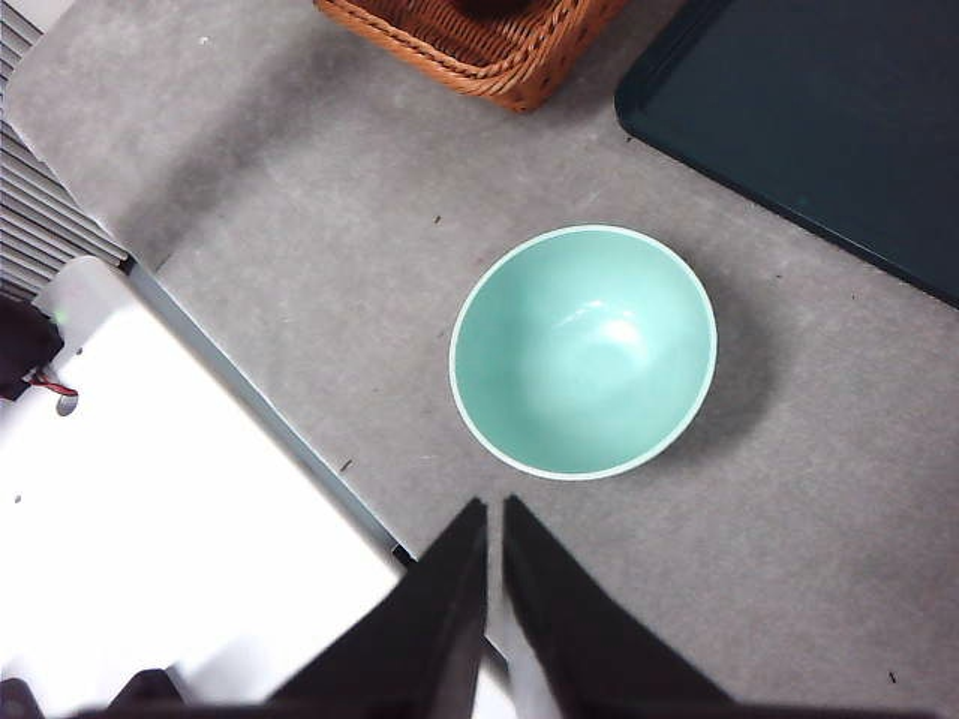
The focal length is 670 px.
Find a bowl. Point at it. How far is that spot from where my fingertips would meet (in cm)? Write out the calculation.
Where the fingertips would meet: at (496, 519), depth ≈ 12.3 cm
Bowl: at (583, 352), depth ≈ 35.3 cm
Forward = object depth - fingertip depth = 35.3 - 12.3 = 23.0 cm
Right of the fingertips ≈ 4.7 cm
Down from the fingertips ≈ -3.2 cm
Distance = √(forward² + right² + down²) = √(23.0² + 4.7² + (-3.2)²) = 23.7 cm
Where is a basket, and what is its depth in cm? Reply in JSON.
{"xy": [481, 38], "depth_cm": 44.2}
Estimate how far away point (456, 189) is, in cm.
41.9
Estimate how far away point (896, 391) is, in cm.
30.0
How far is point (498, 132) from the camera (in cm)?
42.2
